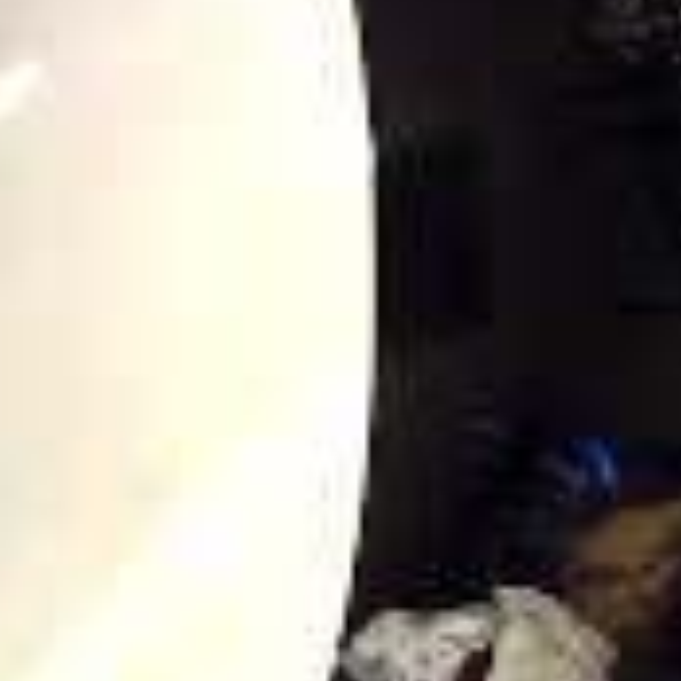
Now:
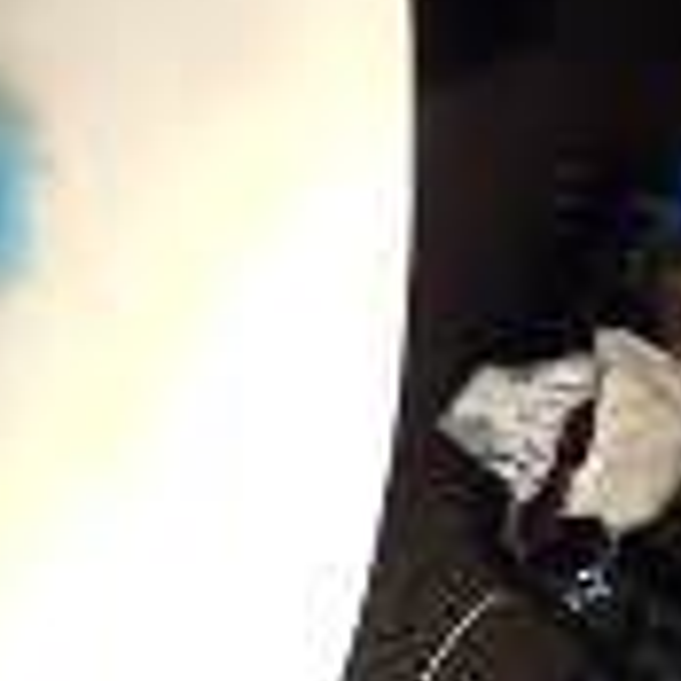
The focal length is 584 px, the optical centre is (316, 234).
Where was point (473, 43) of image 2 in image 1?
[412, 316]
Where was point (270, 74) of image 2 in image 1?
[270, 552]
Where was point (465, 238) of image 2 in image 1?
[383, 483]
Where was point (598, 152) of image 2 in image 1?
[518, 411]
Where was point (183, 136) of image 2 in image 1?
[222, 584]
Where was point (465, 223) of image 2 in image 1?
[385, 468]
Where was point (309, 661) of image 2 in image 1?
out of view
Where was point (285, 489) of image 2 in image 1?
out of view
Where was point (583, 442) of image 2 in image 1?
out of view
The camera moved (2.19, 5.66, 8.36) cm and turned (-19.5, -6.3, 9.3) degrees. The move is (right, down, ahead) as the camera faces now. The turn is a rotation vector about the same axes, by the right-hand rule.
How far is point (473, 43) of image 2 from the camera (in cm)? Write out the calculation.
Same point in image 1: (412, 316)
Lens distortion: too large to triangulate
Depth by eye ≈ 74.8 cm
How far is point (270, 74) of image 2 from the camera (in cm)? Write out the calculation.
Same point in image 1: (270, 552)
Lens distortion: too large to triangulate
Depth by eye ≈ 8.5 cm
